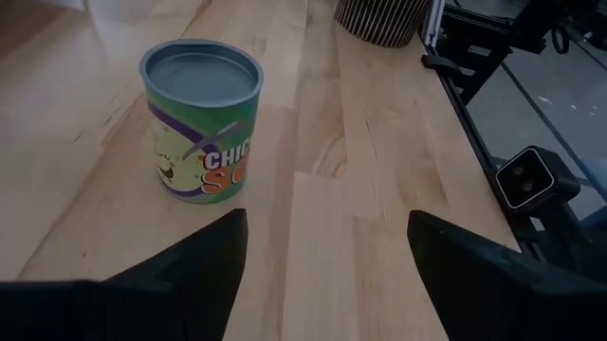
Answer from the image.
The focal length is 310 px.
What is the depth value of the surface at column 228, row 276?
Answer:
Approximately 3.4 inches
What is the depth value of the soup can at column 202, row 119?
Answer:
Approximately 6.2 inches
What is the depth value of the surface at column 421, row 139?
Answer:
Approximately 12.9 inches
What is the depth value of the surface at column 152, row 210?
Answer:
Approximately 7.9 inches
